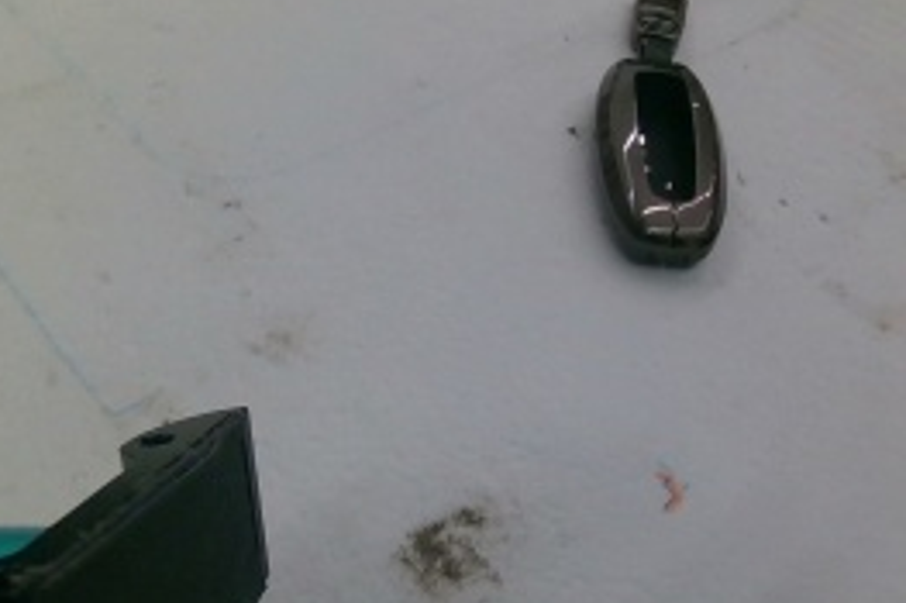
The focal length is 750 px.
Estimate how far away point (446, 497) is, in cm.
17.6
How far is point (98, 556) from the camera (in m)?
0.062
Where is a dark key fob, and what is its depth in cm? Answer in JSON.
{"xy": [659, 146], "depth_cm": 23.0}
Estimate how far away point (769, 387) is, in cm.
20.5
